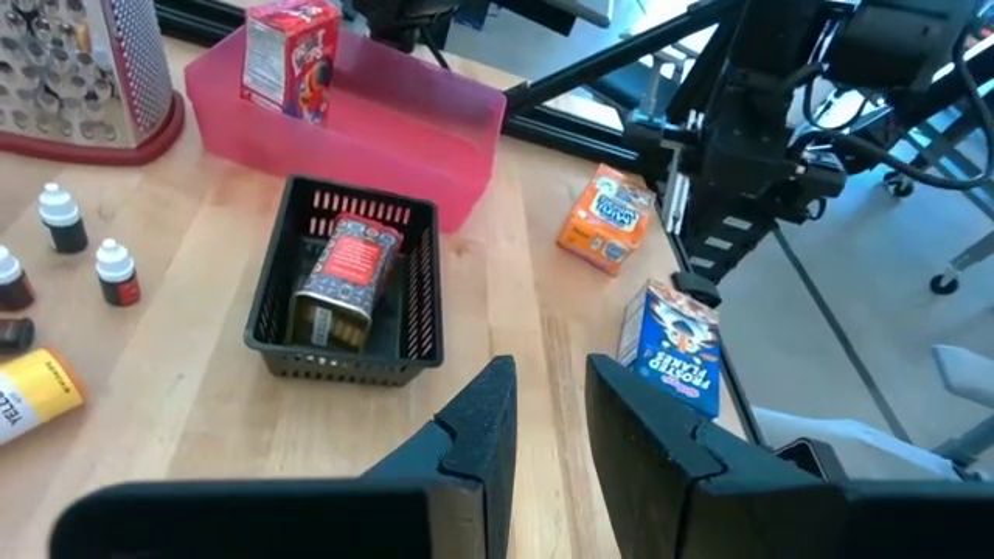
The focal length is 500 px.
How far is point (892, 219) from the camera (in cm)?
332.1
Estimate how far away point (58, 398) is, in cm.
24.5
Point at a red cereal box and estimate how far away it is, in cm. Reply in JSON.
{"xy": [291, 25], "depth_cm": 37.3}
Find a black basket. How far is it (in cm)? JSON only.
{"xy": [412, 315], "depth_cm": 36.5}
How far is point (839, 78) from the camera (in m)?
0.349
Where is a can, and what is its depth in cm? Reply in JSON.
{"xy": [333, 303], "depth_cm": 29.1}
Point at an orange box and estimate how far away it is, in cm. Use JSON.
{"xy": [601, 233], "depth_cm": 48.3}
